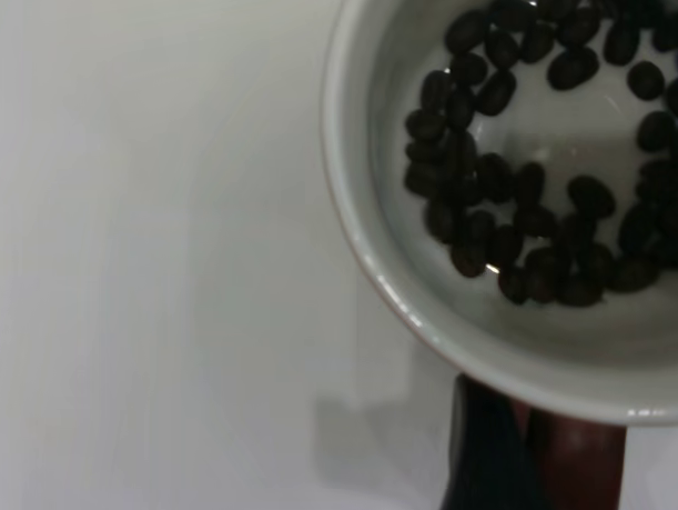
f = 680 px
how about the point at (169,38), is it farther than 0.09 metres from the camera yes
